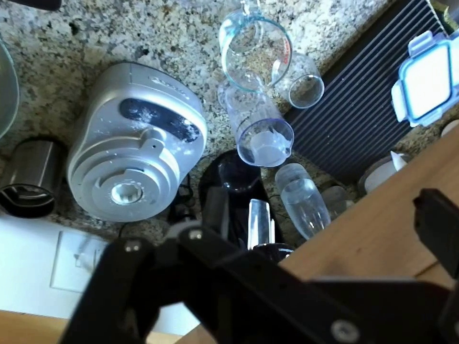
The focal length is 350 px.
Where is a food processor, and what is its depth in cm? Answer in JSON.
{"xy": [137, 143], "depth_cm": 55.8}
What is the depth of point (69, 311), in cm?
58.2
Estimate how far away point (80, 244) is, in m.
0.678
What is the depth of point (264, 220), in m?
0.674
